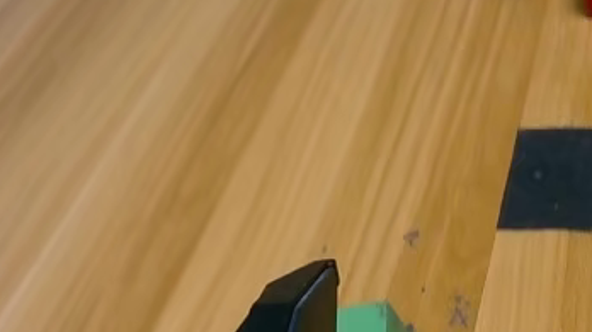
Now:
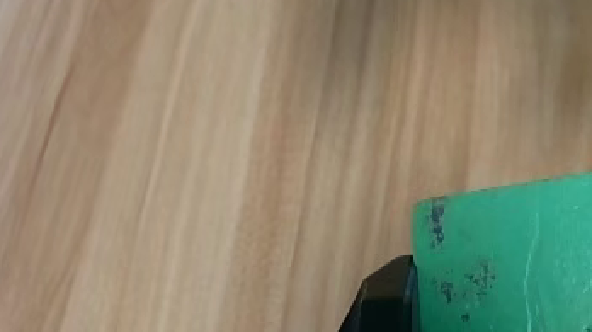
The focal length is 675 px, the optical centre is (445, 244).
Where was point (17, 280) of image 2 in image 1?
[200, 153]
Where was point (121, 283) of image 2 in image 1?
[270, 153]
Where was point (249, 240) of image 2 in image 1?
[364, 126]
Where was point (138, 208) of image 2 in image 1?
[289, 111]
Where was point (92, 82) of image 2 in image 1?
[270, 44]
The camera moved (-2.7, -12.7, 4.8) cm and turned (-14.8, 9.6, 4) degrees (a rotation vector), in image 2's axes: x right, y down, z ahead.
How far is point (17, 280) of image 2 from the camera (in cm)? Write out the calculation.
Same point in image 1: (200, 153)
Lens distortion: small
Without the rotation = (200, 153) rotated by (14.8, -9.6, -4) degrees = (24, -27)
Parallax in y = -27 - 280 = -307 px
Pixels from centre = -27 - 244 = -271 px
Depth = (focal length × move down - pixels from centre × move ahead) / parallax = (675 × (-12.7) - (-271) × 4.8) / (-307) = (-8572.5 - (-1300.8)) / (-307) = -7271.7 / (-307) = 23.7 cm
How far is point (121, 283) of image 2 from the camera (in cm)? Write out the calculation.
Same point in image 1: (270, 153)
Lens distortion: small
Without the rotation = (270, 153) rotated by (14.8, -9.6, -4) degrees = (110, -29)
Parallax in y = -29 - 283 = -312 px
Pixels from centre = -29 - 244 = -273 px
Depth = (focal length × move down - pixels from centre × move ahead) / parallax = (675 × (-12.7) - (-273) × 4.8) / (-312) = (-8572.5 - (-1310.4)) / (-312) = -7262.1 / (-312) = 23.3 cm
